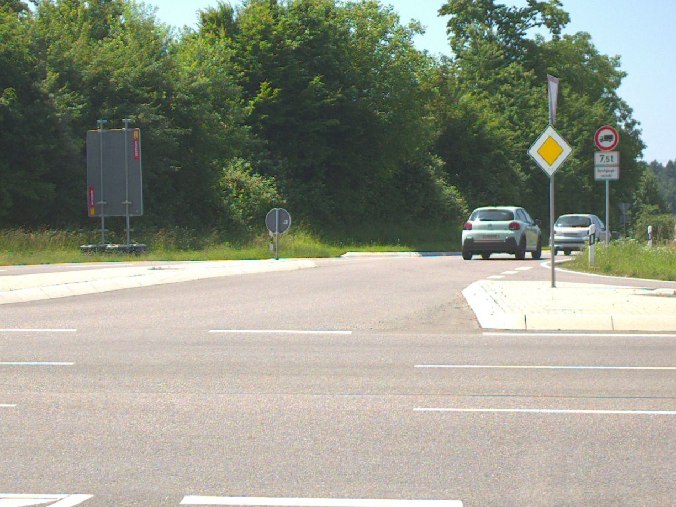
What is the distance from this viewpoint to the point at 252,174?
7781cm

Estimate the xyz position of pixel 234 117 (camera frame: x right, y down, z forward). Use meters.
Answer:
(-4.04, -5.25, 73.87)

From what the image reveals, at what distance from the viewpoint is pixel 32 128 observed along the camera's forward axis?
62711mm

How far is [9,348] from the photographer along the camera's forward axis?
19275 mm

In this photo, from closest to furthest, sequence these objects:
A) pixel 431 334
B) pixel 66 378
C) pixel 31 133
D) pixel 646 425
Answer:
pixel 646 425 < pixel 66 378 < pixel 431 334 < pixel 31 133

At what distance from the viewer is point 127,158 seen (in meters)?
60.1

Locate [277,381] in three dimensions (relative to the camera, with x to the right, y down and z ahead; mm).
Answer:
(-521, 1098, 16334)

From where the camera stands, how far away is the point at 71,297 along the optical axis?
95.4 ft

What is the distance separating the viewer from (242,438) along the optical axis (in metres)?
12.8

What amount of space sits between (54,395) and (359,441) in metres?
3.51

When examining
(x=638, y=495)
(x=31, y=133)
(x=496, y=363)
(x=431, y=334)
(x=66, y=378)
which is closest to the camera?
(x=638, y=495)

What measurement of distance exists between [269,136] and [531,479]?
63.6 meters

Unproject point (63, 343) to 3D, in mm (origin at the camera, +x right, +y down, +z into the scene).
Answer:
(-2914, 945, 20081)

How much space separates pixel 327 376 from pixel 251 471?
5681 mm

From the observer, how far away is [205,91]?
2824 inches

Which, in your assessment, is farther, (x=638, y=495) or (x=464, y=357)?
(x=464, y=357)

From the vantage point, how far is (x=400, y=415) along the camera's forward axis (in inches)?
554

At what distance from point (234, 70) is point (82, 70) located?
33.6 ft

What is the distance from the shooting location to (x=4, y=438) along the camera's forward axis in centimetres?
1263

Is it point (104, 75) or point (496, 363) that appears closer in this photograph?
point (496, 363)

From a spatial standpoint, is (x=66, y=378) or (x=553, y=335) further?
(x=553, y=335)

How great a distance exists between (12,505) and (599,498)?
10.4 feet

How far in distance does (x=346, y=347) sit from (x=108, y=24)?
5223 centimetres
